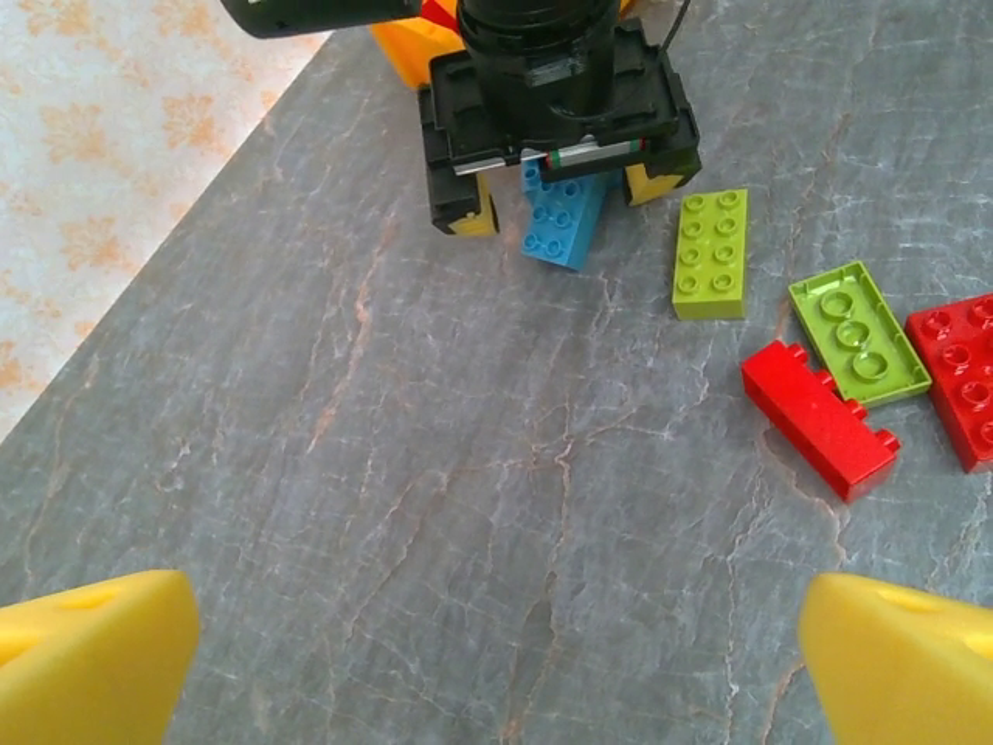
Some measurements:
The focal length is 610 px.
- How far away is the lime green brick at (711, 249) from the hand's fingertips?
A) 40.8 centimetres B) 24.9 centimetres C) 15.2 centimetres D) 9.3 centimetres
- B)
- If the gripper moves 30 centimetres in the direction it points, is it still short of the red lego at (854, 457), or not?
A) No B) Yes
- A)
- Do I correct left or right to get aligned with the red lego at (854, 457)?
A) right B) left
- A)
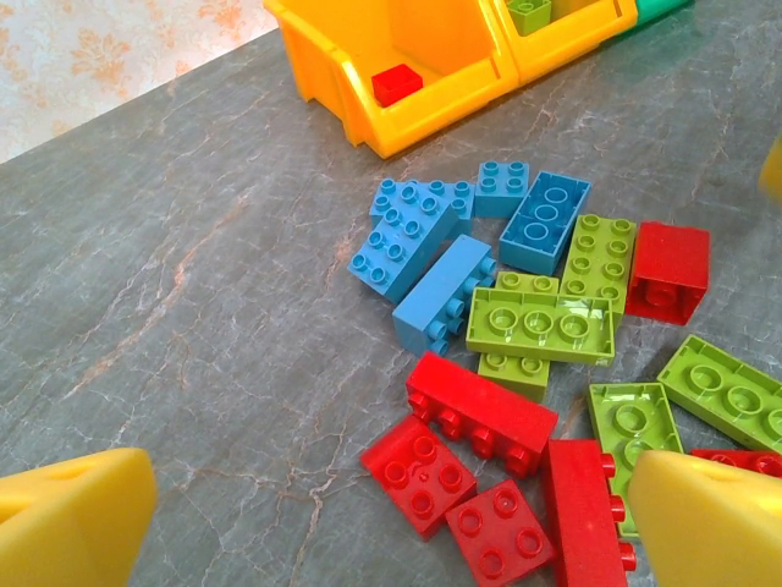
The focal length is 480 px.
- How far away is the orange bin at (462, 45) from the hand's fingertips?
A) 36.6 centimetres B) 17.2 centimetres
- A)
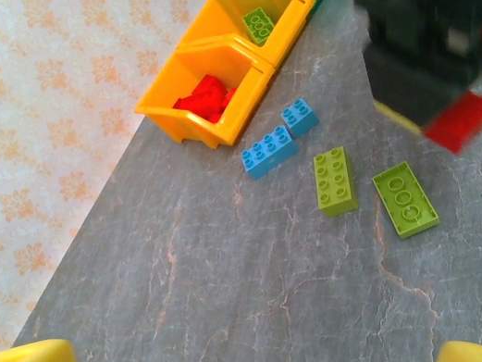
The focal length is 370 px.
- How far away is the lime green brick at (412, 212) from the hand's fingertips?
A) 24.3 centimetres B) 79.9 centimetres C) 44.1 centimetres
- A)
